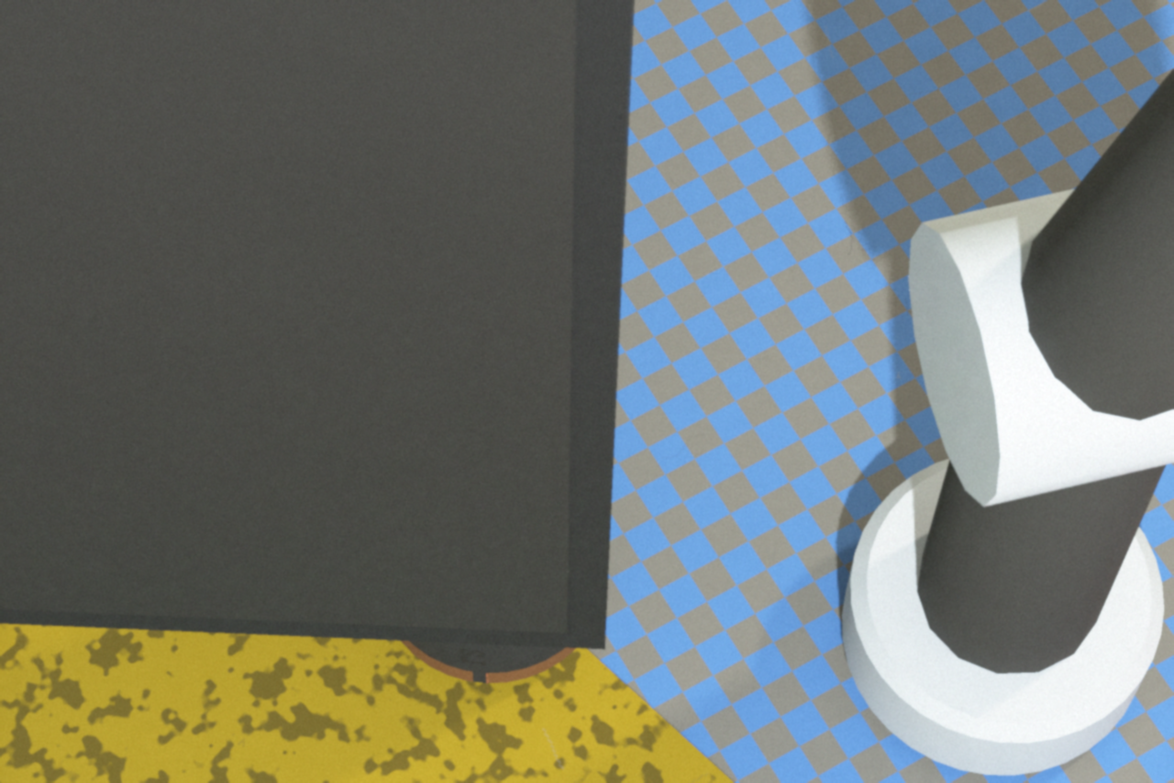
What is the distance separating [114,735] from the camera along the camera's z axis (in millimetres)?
841

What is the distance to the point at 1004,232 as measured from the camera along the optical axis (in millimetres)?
666

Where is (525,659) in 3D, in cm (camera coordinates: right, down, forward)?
(-1.7, 7.2, 83.0)

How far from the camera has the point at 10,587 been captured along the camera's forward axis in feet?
2.322

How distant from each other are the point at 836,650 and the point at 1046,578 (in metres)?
0.112

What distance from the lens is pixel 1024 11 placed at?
945 mm

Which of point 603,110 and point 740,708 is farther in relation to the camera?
point 740,708

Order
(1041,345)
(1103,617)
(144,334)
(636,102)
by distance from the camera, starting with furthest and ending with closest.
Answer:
(636,102) > (1103,617) > (1041,345) > (144,334)

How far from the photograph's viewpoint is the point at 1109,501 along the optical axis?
0.713 metres

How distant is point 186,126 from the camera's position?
51.4 cm

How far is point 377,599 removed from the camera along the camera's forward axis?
2.313 feet

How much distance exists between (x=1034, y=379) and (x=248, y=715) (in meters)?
0.282

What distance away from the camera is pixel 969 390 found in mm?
673

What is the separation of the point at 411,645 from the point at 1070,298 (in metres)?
0.279

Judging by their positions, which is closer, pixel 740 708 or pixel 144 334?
pixel 144 334

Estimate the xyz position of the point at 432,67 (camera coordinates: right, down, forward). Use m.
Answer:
(-0.025, -0.052, 0.494)

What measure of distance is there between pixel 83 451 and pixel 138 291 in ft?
0.251

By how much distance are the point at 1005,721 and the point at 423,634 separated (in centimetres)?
17.3

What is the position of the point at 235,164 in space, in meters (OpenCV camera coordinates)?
(-0.060, -0.038, 0.525)

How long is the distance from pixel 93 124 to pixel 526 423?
13.2 centimetres

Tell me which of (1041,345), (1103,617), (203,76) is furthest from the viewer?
(1103,617)

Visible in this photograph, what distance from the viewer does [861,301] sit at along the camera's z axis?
90.2 centimetres
